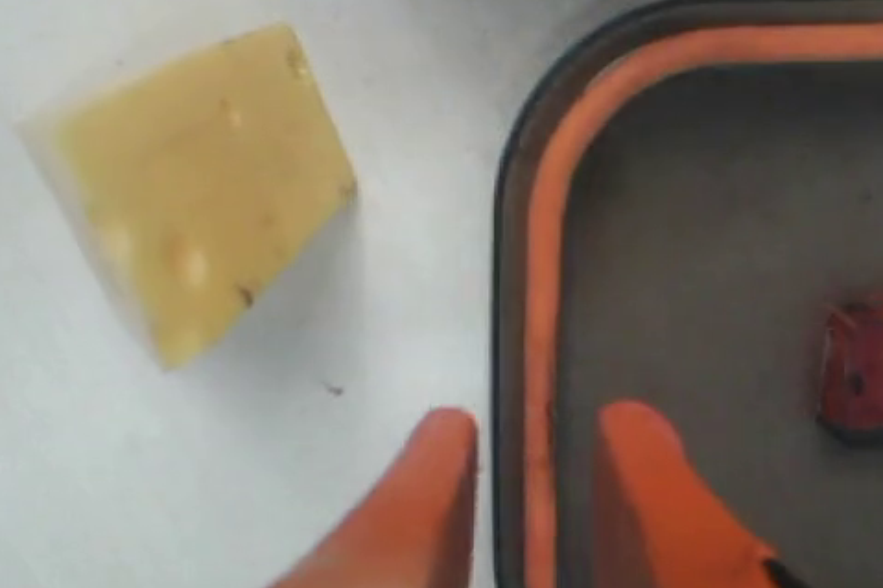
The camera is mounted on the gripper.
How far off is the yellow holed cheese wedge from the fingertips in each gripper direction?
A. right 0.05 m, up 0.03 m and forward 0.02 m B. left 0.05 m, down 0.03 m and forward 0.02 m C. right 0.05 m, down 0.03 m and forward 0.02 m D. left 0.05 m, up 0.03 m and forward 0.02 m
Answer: D
